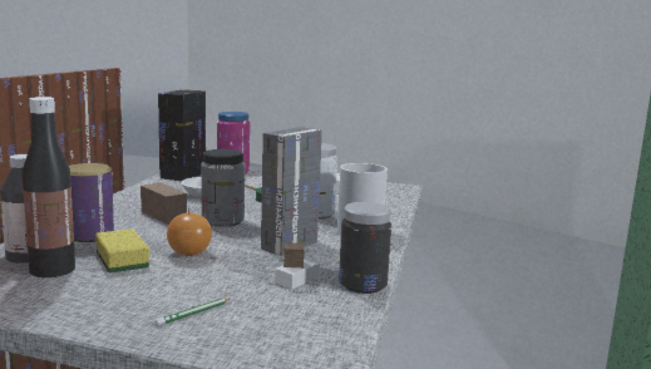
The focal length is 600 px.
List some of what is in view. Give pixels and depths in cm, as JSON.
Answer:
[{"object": "box", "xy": [290, 187], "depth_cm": 86.7}, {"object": "block", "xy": [297, 275], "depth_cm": 77.0}, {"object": "jar", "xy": [365, 247], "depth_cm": 74.8}, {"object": "bottle", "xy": [48, 197], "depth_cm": 72.6}]

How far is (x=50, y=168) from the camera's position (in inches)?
28.44

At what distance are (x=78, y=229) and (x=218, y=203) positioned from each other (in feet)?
0.741

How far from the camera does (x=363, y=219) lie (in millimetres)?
743

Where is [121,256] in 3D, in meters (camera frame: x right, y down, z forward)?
(-0.272, 0.097, 0.780)

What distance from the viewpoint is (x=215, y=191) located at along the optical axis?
973 millimetres

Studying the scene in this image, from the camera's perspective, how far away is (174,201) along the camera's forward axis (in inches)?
38.94

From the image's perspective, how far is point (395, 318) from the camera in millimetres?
2779

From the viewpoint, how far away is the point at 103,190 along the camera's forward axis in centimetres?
87.9

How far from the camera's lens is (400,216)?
3.626ft

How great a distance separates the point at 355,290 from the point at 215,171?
0.331m

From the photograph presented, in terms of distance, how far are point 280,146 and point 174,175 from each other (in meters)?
0.513

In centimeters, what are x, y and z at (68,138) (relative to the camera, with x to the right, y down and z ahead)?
(-56.2, -10.0, 126.0)

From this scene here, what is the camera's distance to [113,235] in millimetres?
834
